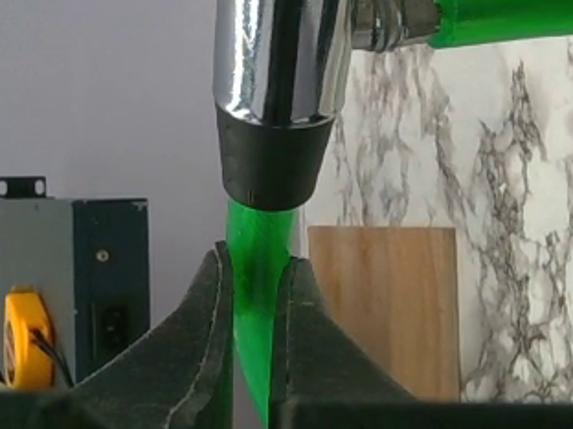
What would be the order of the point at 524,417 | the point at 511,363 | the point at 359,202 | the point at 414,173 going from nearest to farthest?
the point at 524,417 → the point at 511,363 → the point at 414,173 → the point at 359,202

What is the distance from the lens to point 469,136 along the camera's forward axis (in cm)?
55.9

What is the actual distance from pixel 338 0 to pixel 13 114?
0.626 meters

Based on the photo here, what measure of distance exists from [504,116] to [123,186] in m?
0.380

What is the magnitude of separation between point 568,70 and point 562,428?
48.3 centimetres

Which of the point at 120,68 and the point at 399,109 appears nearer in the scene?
the point at 399,109

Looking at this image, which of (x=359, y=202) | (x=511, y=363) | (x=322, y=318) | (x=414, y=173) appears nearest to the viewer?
(x=322, y=318)

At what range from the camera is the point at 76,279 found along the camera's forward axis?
38.7 centimetres

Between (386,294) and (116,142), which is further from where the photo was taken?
(116,142)

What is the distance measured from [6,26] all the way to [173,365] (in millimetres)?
655

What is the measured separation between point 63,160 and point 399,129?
0.320 m

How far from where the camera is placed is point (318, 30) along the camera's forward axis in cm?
10.5

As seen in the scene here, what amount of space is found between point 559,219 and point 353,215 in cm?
25.7

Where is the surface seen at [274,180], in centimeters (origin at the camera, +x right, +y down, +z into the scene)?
(-0.2, -0.6, 12.1)

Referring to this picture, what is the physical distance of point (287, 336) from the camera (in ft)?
0.328

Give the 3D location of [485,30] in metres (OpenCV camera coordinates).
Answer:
(0.032, -0.030, 0.114)

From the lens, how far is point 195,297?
0.116 metres

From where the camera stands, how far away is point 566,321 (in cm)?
48.1

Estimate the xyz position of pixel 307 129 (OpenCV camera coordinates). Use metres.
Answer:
(0.003, -0.014, 0.116)

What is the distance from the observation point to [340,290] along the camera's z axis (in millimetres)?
714

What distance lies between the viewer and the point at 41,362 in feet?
1.388

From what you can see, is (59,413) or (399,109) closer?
(59,413)

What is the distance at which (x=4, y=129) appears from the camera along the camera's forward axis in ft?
2.177
